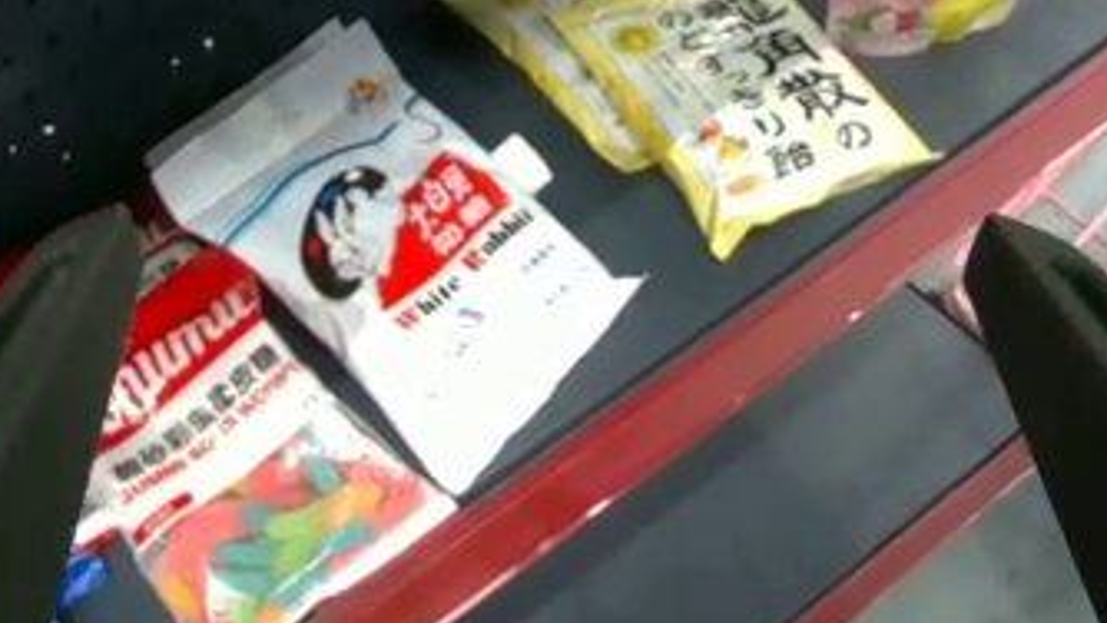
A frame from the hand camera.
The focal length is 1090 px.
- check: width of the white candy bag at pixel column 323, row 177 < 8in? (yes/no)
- yes
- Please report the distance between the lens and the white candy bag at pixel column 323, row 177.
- 54.0cm
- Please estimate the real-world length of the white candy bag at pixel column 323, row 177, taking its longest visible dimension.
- 22.1cm
